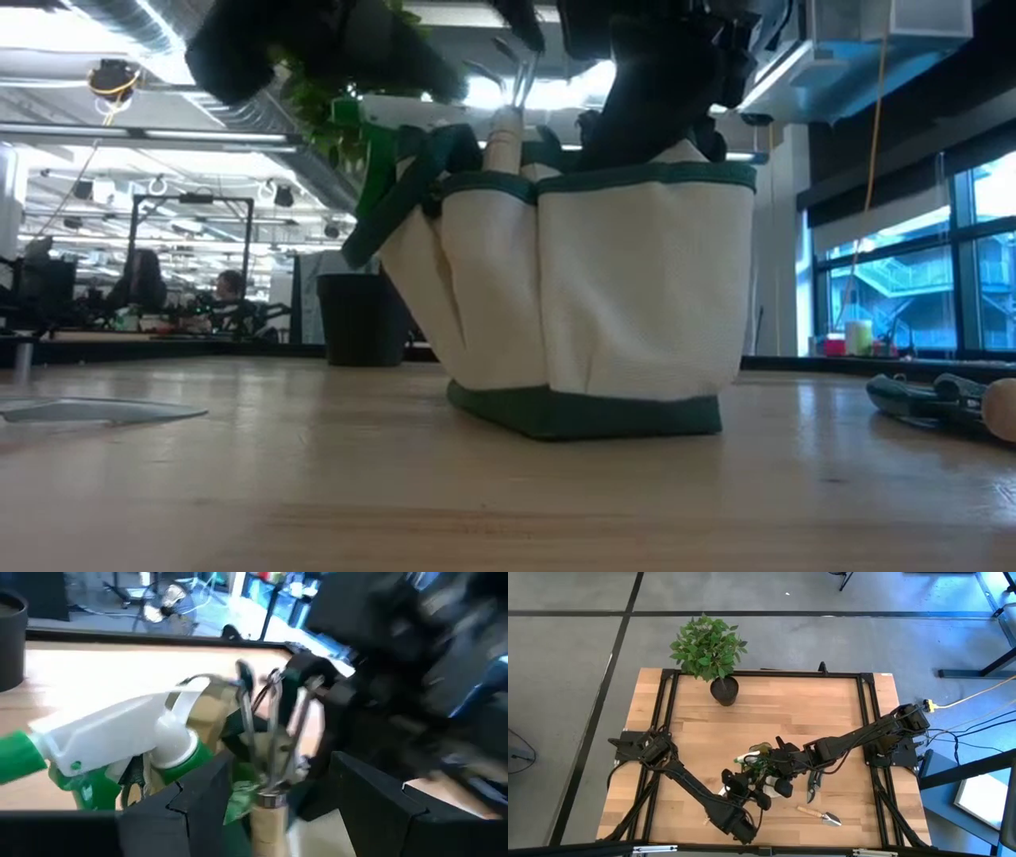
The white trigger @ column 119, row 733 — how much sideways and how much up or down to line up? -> Left 72 millimeters; up 8 millimeters
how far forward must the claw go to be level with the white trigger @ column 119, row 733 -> About 10 millimeters
